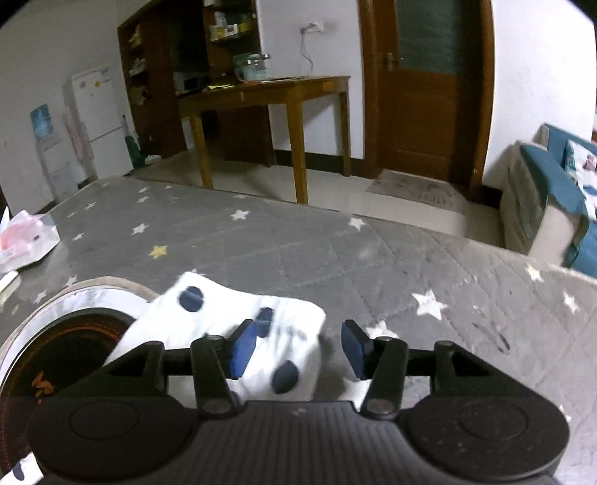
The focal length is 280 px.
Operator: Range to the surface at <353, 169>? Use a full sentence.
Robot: Along the camera's viewing axis, the surface at <353, 169> is 2.02 meters out.
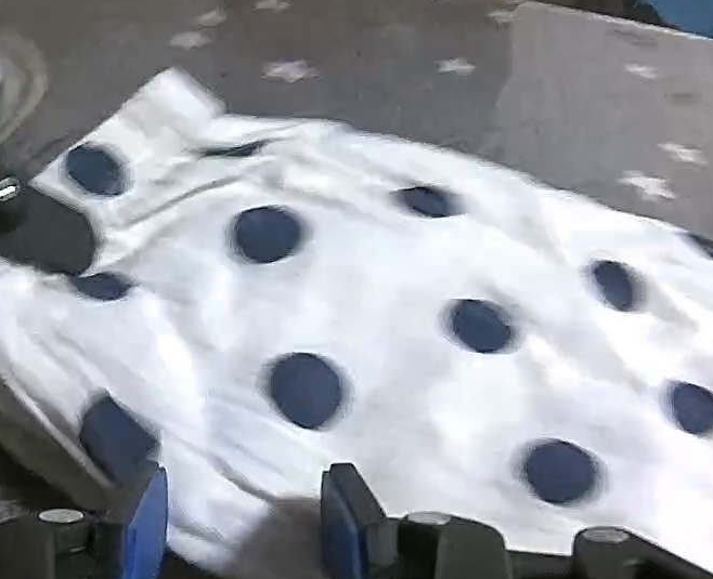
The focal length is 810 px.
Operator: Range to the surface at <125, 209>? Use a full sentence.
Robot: Along the camera's viewing axis, the surface at <125, 209> is 0.22 meters out.
